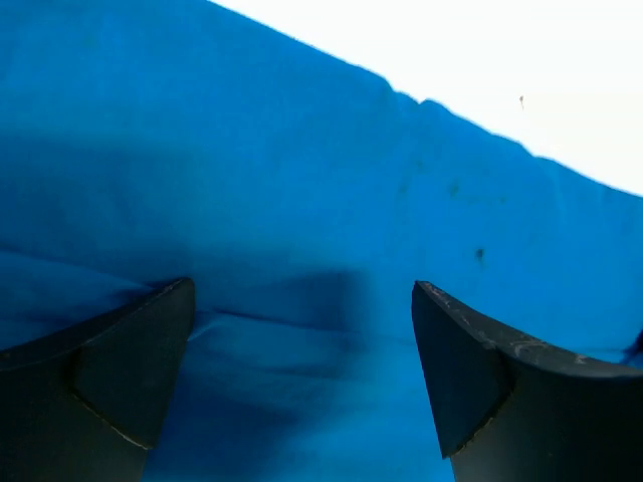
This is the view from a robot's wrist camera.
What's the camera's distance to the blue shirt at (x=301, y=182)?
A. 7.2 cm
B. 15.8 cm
B
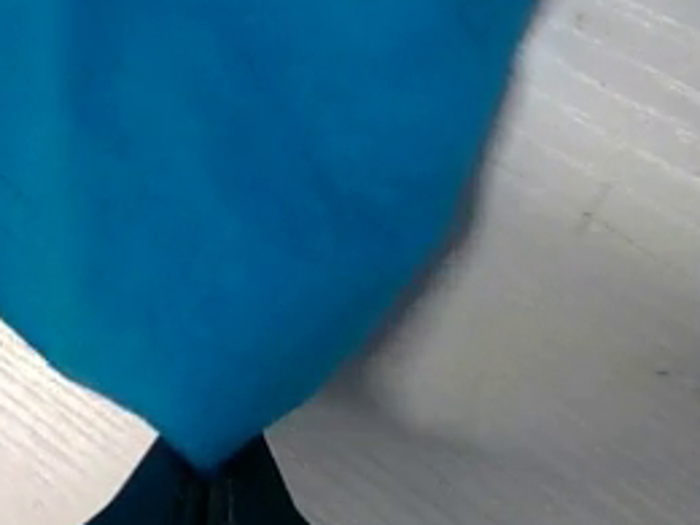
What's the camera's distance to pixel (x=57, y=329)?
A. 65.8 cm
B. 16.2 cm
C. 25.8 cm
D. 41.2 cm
B
